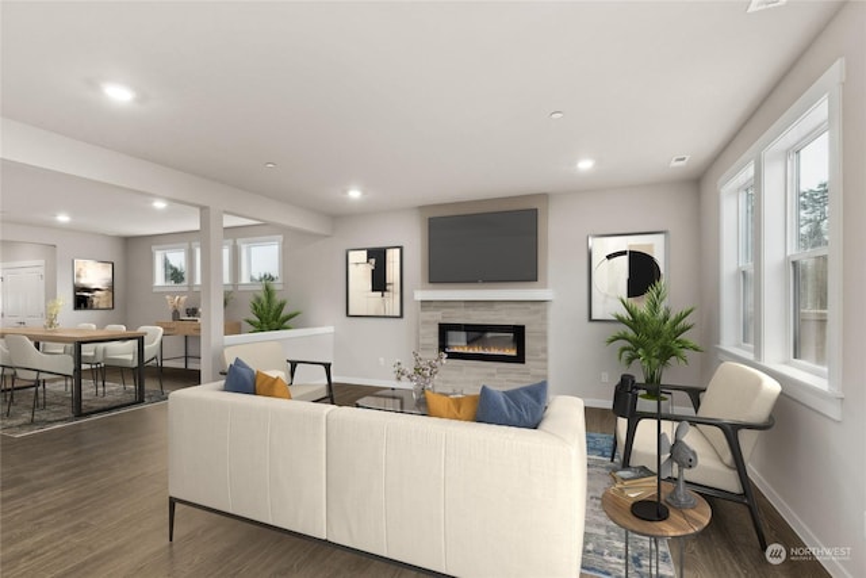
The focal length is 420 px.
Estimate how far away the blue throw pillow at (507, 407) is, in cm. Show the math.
Endpoints: (477, 404), (547, 404)
Physical size ≈ 29.3 cm
Apparent size = 547 - 477 = 70 px
Distance from the camera = focal length · physical size / apparent size = 420 · 29.3 / 70 = 175.8 cm
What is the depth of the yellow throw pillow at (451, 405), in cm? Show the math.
Endpoints: (425, 402), (477, 407)
Physical size ≈ 23.4 cm
Apparent size = √((477 - 425)² + (407 - 402)²) = 52 px
Distance from the camera = focal length · physical size / apparent size = 420 · 23.4 / 52 = 189.0 cm
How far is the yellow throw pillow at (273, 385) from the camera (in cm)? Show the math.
Endpoints: (255, 383), (289, 387)
Physical size ≈ 19.0 cm
Apparent size = √((289 - 255)² + (387 - 383)²) = 34 px
Distance from the camera = focal length · physical size / apparent size = 420 · 19.0 / 34 = 234.7 cm
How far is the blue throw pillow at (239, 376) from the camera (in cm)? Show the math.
Endpoints: (238, 357), (238, 393)
Physical size ≈ 19.9 cm
Apparent size = 393 - 357 = 36 px
Distance from the camera = focal length · physical size / apparent size = 420 · 19.9 / 36 = 232.2 cm
